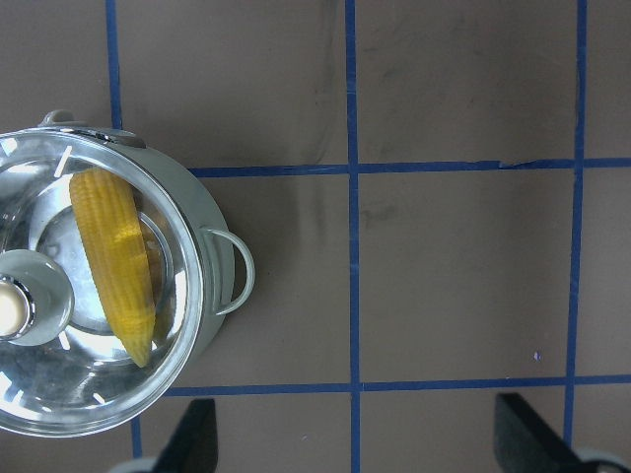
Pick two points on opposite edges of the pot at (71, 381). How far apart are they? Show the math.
Physical span ≈ 23.5 cm
Opposite edges: (127, 132), (127, 420)
Span in the image = 420 - 132 = 288 px
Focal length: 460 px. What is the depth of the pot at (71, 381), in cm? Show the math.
Distance from the camera = focal length · physical span / span in the image = 460 · 23.5 / 288 = 37.5 cm
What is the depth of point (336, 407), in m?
0.501
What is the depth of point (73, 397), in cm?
38.5
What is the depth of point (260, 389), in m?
0.499
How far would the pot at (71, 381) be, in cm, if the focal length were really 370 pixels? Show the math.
Distance from the camera = focal length · physical span / span in the image = 370 · 23.5 / 288 = 30.2 cm
